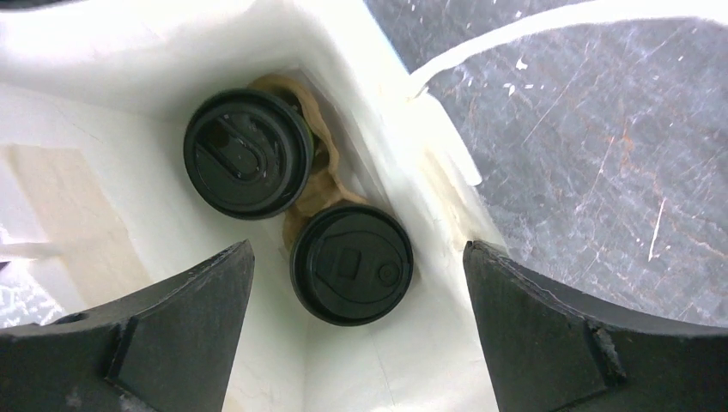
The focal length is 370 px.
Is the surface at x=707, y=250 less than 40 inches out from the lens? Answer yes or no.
yes
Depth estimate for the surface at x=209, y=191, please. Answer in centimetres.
24.8 centimetres
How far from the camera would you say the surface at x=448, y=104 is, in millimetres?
369 millimetres
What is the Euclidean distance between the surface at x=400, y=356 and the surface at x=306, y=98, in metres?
0.185 metres
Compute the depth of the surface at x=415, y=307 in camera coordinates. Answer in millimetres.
253 millimetres
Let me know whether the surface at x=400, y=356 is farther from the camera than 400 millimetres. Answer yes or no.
no
